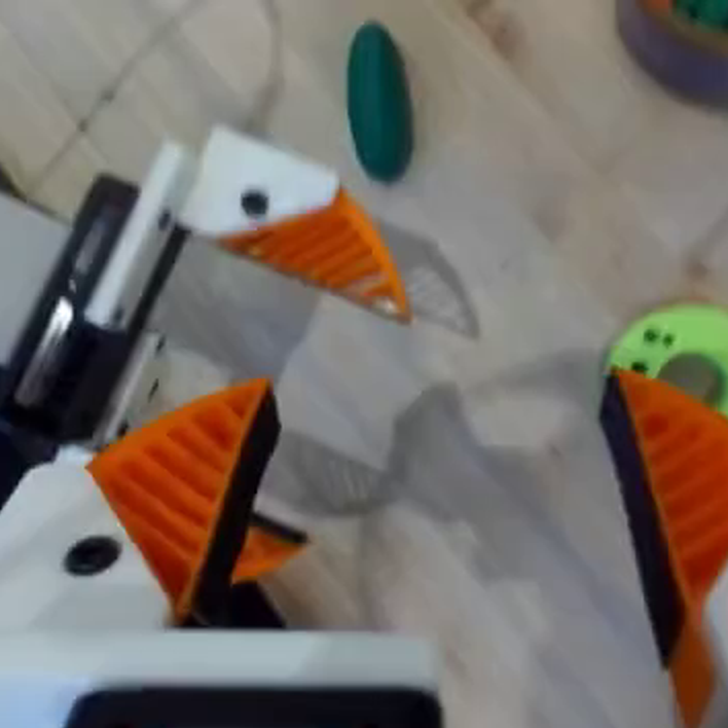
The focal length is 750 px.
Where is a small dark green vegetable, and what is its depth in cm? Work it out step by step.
Location: (379, 97)
Edge pixels: (348, 101), (410, 101)
Apparent size = 410 - 348 = 62 px
Physical size ≈ 3.5 cm
Distance = focal length × physical size / apparent size = 750 × 3.5 / 62 = 42.3 cm
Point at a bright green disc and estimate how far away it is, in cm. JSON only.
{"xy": [694, 369], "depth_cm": 41.4}
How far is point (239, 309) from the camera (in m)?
0.466
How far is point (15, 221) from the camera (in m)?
0.255
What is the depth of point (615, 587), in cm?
42.8
